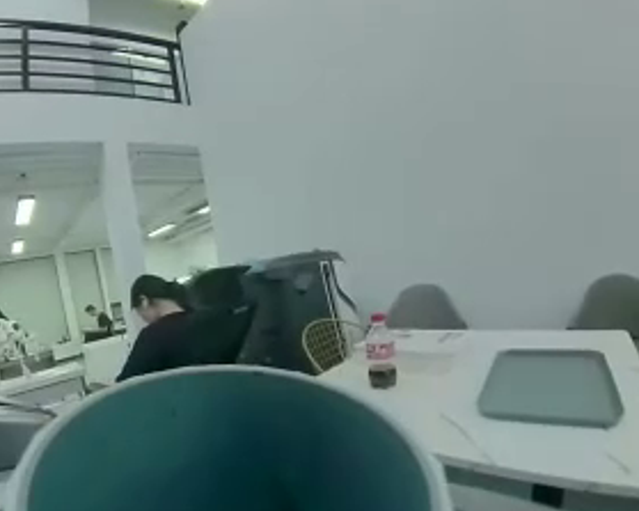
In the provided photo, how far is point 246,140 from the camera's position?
2.83 m

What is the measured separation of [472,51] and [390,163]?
2.440 feet

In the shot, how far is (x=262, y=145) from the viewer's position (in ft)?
8.96

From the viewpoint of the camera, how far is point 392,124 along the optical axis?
204.8 centimetres

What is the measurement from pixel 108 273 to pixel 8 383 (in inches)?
155.51

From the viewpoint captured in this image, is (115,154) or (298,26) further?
(115,154)

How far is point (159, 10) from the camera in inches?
162.91

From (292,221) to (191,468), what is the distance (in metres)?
2.55

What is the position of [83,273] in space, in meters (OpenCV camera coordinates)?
(-4.300, 0.226, 5.439)

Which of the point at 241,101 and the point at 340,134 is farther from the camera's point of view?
the point at 241,101

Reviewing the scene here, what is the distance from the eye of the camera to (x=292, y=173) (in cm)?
256.5

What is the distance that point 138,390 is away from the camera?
7.4 cm

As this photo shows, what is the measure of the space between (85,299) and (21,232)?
170.6cm

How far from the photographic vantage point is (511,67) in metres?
1.61

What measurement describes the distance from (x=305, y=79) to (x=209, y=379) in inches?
103.09

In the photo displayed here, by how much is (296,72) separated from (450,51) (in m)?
1.08

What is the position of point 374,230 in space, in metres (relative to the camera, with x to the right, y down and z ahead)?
(0.335, -0.154, 2.189)

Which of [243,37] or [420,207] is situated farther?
[243,37]

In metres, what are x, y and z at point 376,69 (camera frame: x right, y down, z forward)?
(0.371, -1.098, 2.053)

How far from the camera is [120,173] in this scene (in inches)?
104.79

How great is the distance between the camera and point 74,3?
2.67m

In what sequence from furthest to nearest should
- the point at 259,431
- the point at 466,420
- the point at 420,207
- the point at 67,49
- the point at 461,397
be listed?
the point at 67,49, the point at 420,207, the point at 461,397, the point at 466,420, the point at 259,431

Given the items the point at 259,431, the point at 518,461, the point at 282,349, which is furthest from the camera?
the point at 282,349
